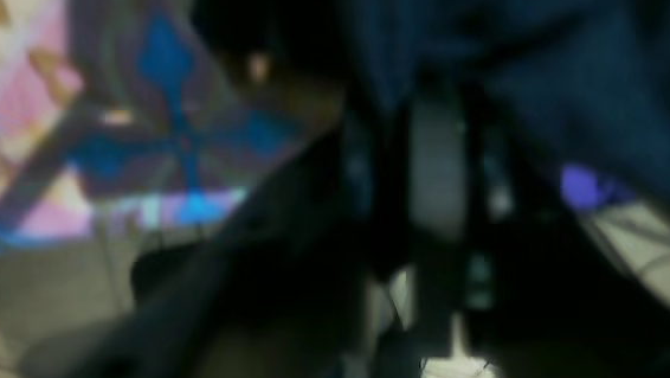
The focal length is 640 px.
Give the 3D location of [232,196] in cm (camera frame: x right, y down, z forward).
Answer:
(-2.8, 0.2, 18.5)

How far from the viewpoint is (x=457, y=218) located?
90 mm

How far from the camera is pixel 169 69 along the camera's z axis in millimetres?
166

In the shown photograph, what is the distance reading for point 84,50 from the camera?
6.38 inches

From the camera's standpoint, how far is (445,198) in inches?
3.55

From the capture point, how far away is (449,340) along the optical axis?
0.310 ft

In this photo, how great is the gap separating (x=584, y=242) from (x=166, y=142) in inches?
4.90

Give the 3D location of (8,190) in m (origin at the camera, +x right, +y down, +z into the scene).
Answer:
(-0.082, 0.000, 0.176)

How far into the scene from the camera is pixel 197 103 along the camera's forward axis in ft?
0.56

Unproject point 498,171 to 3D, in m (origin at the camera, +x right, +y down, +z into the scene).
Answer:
(0.024, -0.003, 0.090)

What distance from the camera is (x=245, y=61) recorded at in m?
0.17

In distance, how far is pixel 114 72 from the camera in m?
0.17

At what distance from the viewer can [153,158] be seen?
0.580 feet
